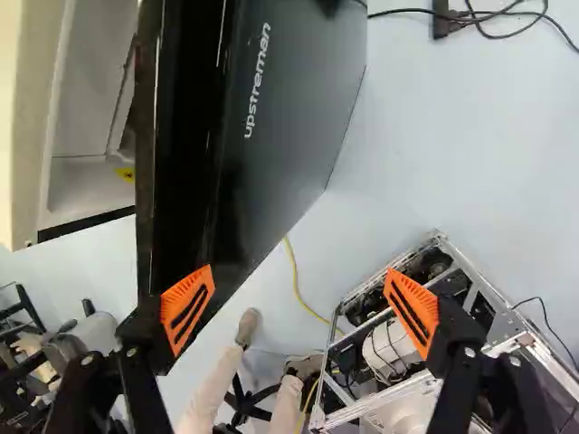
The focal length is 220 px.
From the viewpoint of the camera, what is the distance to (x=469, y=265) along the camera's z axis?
545 mm

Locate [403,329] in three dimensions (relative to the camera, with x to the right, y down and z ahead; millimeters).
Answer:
(265, 262, 542)

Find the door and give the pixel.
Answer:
[281,118]

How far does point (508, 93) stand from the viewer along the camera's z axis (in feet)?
2.156

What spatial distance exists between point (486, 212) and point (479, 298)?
1.570ft

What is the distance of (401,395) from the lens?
1.385ft

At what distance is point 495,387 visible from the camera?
0.334 ft

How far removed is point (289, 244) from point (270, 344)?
683mm

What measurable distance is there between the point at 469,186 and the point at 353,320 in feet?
2.211

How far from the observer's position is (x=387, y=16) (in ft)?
2.217

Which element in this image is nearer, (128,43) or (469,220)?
(128,43)

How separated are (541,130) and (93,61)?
109.5cm

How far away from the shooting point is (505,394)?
95 millimetres

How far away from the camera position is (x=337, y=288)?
1.037 metres

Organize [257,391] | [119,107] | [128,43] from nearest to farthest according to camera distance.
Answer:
[128,43], [119,107], [257,391]

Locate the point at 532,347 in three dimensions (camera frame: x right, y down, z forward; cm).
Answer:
(37.9, 19.8, 33.5)

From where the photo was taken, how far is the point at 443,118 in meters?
0.720

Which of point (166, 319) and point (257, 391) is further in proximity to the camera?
point (257, 391)
